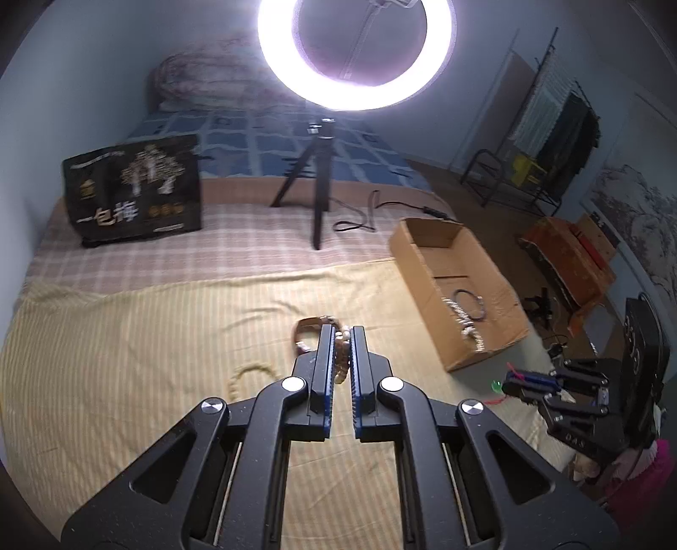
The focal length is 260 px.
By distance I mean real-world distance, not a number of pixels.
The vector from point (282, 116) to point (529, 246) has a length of 168.6cm.
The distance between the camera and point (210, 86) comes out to 72.9cm.
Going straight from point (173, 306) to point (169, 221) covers 14.0cm.
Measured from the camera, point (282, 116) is 90.6cm away.
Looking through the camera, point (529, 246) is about 144.1cm away.
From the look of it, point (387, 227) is 51.9cm from the camera.
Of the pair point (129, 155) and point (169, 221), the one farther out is point (169, 221).
